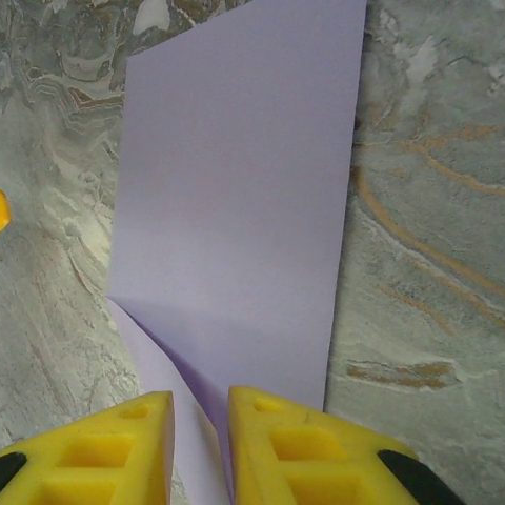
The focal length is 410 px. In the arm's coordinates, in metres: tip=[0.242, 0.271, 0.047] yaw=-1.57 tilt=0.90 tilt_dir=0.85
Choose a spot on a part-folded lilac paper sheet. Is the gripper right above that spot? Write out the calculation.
Part-folded lilac paper sheet: at (239, 113)
Going straight down, the gripper lands at: (277, 384)
Offset right in the image ≈ -0.008 m
Offset up in the image ≈ 0.081 m
Image right, in the arm's axes = (cos(yaw), sin(yaw)) = (cos(-1.57), sin(-1.57)) = (0.001, -1.000)
Image up, in the arm's axes = (-sin(yaw), cos(yaw)) = (1.000, 0.001)
Move = offset right × image right + offset up × image up = -0.008 × (0.001, -1.000) + 0.081 × (1.000, 0.001) = (0.081, 0.008) m
Target = tip + move = (0.242, 0.271) + (0.081, 0.008) = (0.323, 0.279) m
Length of the move = √(0.081² + 0.008²) = 0.081 m
Lined up (within 0.02 m)? 0.081 ≥ 0.02, so no
